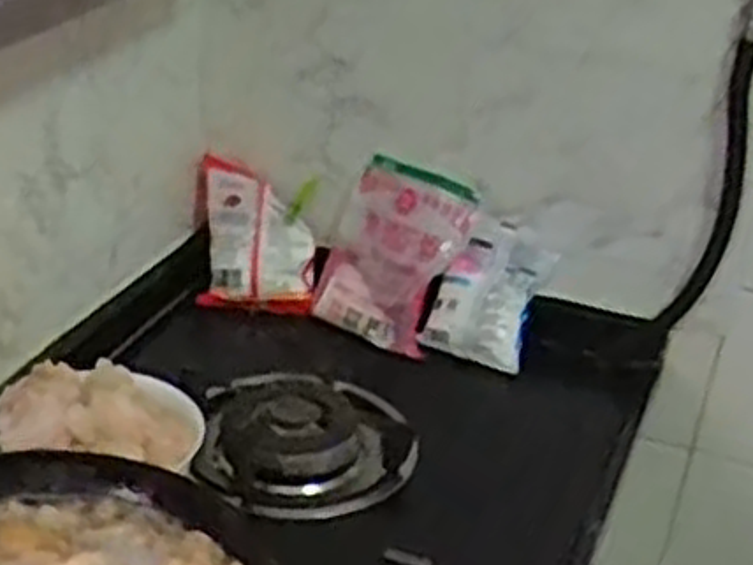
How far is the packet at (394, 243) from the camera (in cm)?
140.3
